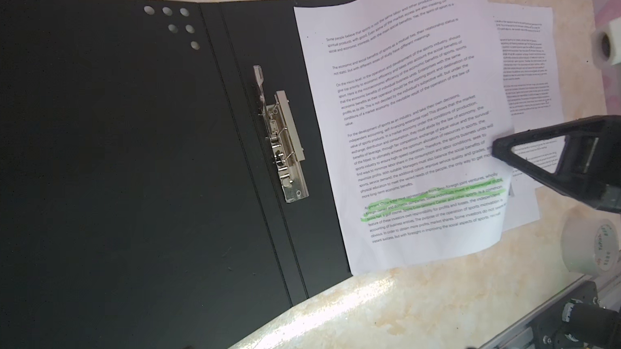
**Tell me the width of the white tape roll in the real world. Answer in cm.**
11 centimeters

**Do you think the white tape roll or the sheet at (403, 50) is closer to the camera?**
The sheet

